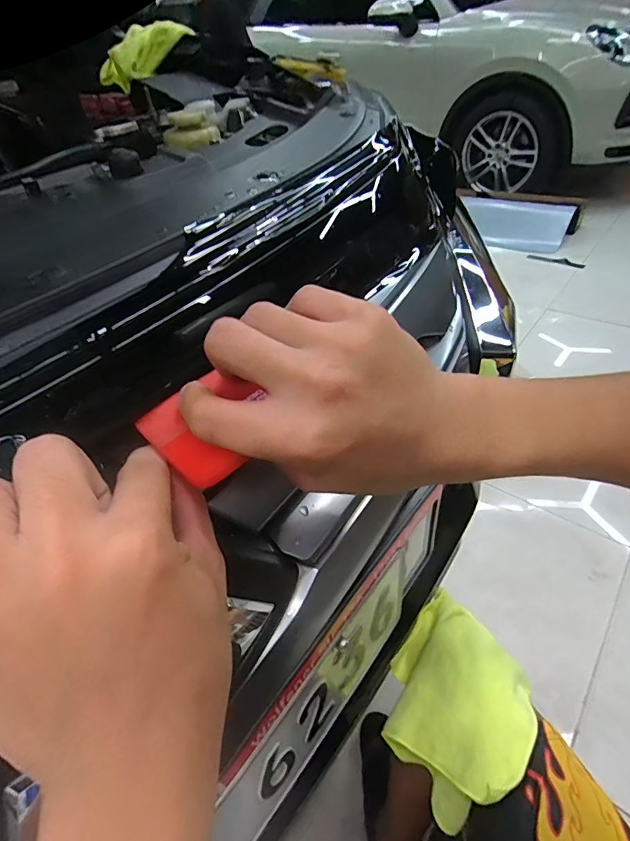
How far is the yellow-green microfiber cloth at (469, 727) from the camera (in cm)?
52.0
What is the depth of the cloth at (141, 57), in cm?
90.5
